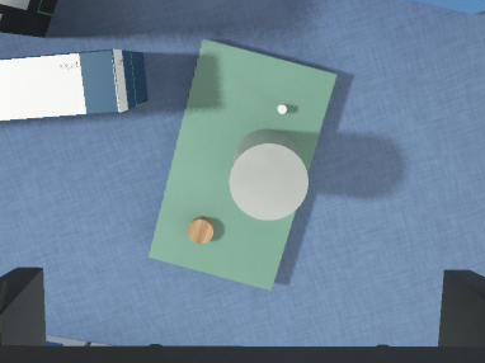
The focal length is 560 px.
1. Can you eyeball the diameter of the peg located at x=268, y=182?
4.2 cm
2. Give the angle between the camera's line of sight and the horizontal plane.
78 degrees
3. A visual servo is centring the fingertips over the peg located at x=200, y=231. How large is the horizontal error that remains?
5.9 cm
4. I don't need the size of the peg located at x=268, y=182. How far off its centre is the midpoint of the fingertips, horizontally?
1.1 cm
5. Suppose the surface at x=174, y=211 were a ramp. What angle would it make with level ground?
0 degrees
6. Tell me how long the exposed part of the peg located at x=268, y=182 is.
6.9 cm
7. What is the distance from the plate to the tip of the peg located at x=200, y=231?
0.9 cm
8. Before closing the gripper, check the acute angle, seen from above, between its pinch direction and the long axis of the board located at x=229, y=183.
76 degrees
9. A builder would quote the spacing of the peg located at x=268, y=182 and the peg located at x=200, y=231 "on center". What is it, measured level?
6.3 cm
